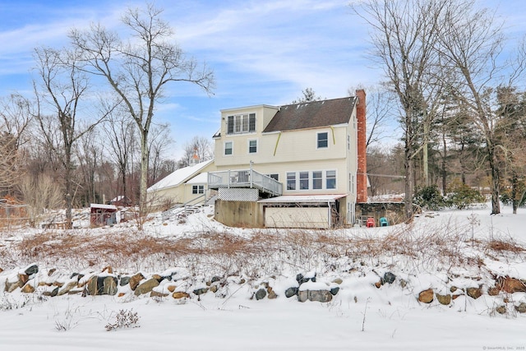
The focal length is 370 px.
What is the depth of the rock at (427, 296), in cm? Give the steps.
Endpoints: (418, 296), (434, 296)
True size ≈ 30.0 cm
Size in the image = 434 - 418 = 16 px
Distance from the camera = focal length · true size / size in the image = 370 · 30.0 / 16 = 693.8 cm
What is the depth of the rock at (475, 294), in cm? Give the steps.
Endpoints: (466, 292), (482, 292)
True size ≈ 29.9 cm
Size in the image = 482 - 466 = 16 px
Distance from the camera = focal length · true size / size in the image = 370 · 29.9 / 16 = 691.4 cm
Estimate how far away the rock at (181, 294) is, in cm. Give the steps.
Endpoints: (172, 295), (189, 295)
True size ≈ 35.3 cm
Size in the image = 189 - 172 = 17 px
Distance from the camera = focal length · true size / size in the image = 370 · 35.3 / 17 = 768.3 cm
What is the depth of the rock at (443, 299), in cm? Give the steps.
Endpoints: (436, 297), (451, 297)
True size ≈ 28.5 cm
Size in the image = 451 - 436 = 15 px
Distance from the camera = focal length · true size / size in the image = 370 · 28.5 / 15 = 703.0 cm
